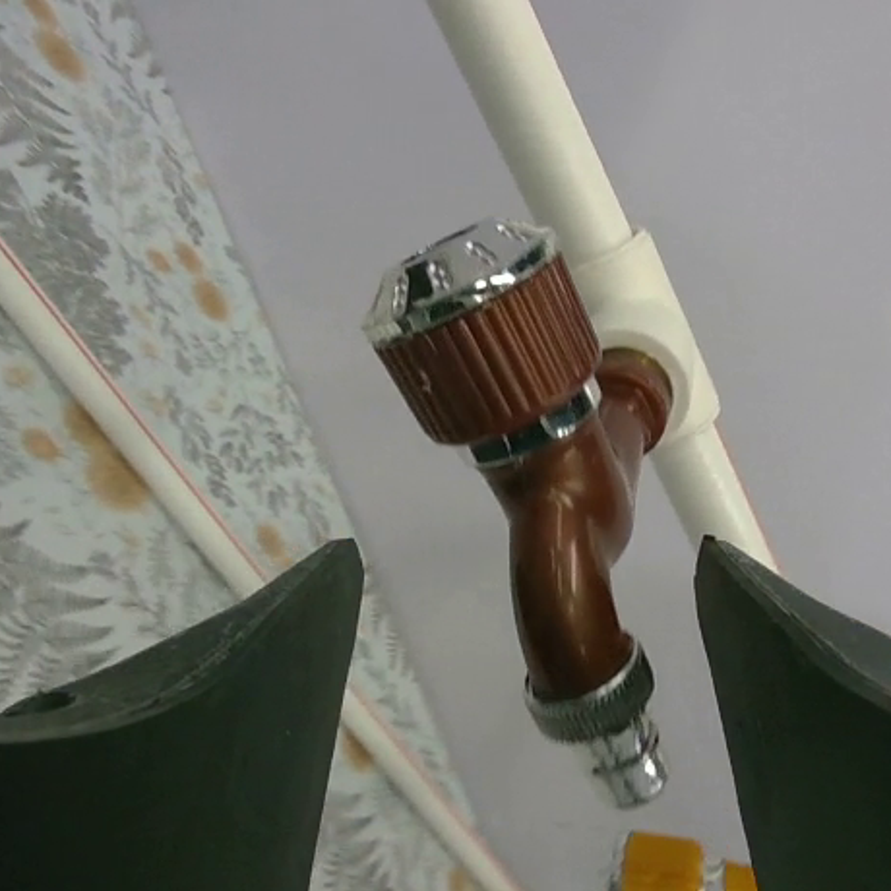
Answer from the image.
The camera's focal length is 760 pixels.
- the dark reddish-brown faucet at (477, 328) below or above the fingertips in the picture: above
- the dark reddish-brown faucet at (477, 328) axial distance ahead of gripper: 13mm
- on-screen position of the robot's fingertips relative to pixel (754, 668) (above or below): above
